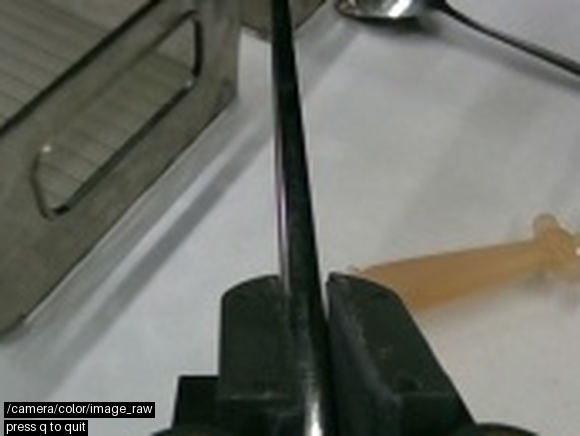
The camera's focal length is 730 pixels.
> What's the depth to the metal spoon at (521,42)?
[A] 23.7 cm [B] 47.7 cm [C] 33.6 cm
C
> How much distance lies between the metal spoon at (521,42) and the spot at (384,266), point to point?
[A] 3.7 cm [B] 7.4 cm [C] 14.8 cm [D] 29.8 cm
C
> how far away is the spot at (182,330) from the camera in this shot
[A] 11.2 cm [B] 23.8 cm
B
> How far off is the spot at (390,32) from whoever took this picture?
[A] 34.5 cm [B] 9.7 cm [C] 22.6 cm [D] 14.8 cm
A
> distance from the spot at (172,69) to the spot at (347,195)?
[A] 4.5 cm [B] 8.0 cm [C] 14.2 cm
B
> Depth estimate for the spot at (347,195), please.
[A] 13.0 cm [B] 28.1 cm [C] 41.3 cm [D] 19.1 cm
B
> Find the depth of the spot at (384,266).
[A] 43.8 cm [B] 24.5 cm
B
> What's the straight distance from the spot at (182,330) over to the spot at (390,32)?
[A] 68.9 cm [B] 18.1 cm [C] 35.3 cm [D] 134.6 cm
B
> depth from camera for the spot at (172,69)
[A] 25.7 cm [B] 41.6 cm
A
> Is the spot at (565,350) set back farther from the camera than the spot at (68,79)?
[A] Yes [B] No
A
